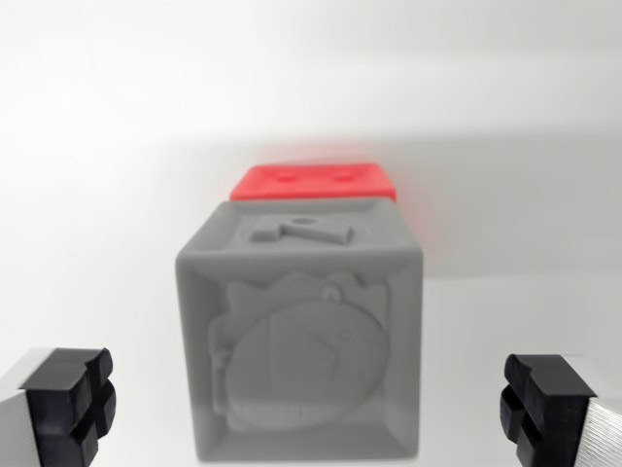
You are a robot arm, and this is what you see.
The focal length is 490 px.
Prompt: The surface at x=232, y=416 is how far from the camera (centimetres)?
Response: around 11.9 centimeters

Prompt: The surface at x=462, y=413 is how far from the camera (centimetres)?
Response: around 24.0 centimeters

Prompt: The surface at x=361, y=76 is how far from the camera (centimetres)?
Response: around 19.6 centimeters

